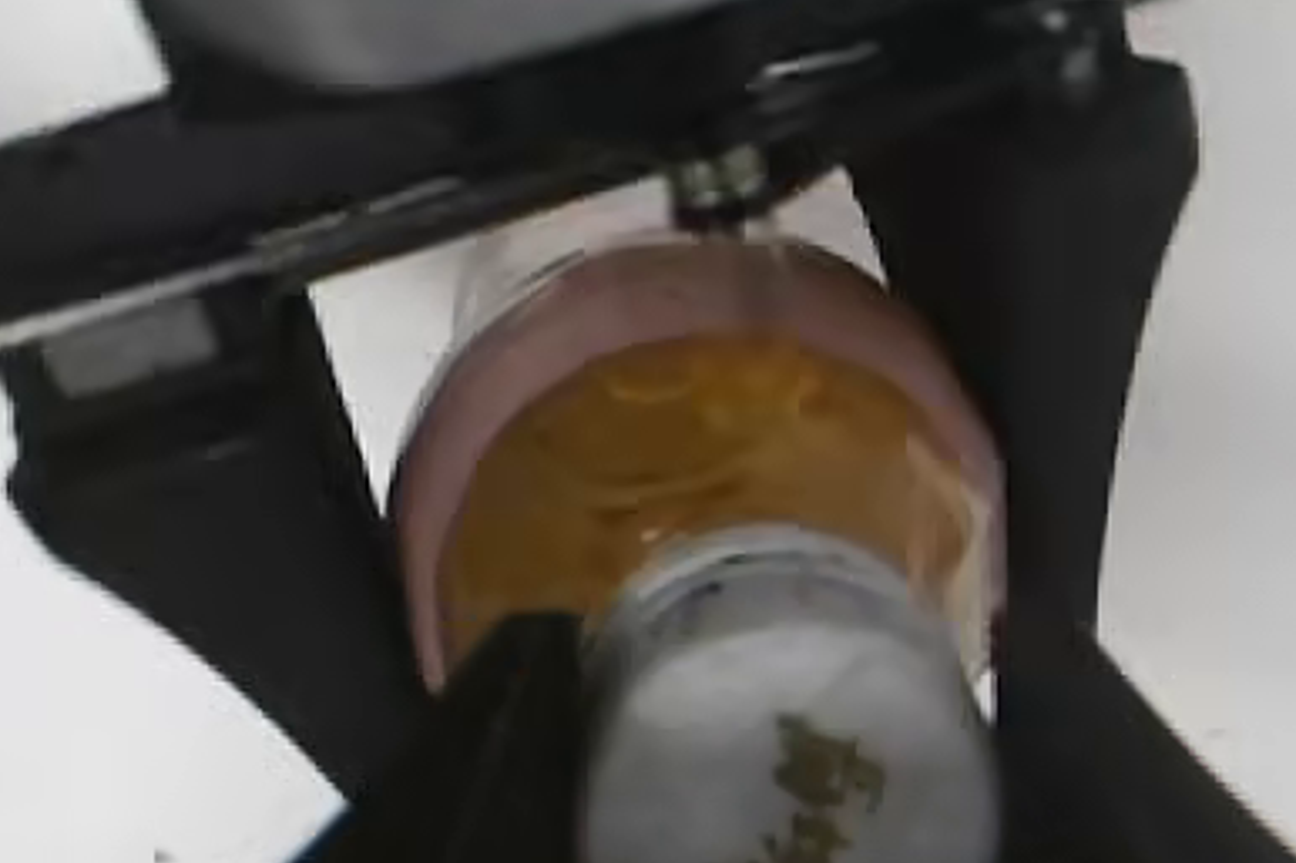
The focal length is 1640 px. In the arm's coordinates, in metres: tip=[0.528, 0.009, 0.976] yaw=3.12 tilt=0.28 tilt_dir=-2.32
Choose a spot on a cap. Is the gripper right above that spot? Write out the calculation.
Cap: at (790, 821)
Where the gripper would land: (792, 743)
Offset right in the picture ≈ -0.004 m
Offset up in the picture ≈ 0.004 m
Picture right, in the arm's axes = (cos(yaw), sin(yaw)) = (cos(3.12), sin(3.12)) = (-1.000, 0.022)
Picture up, in the arm's axes = (-sin(yaw), cos(yaw)) = (-0.022, -1.000)
Move = offset right × picture right + offset up × picture up = -0.004 × (-1.000, 0.022) + 0.004 × (-0.022, -1.000) = (0.004, -0.004) m
Goal = tip + move = (0.528, 0.009) + (0.004, -0.004) = (0.532, 0.005) m
Length of the move = √(0.004² + (-0.004)²) = 0.006 m
Lined up (within 0.02 m)? 0.006 < 0.02, so yes
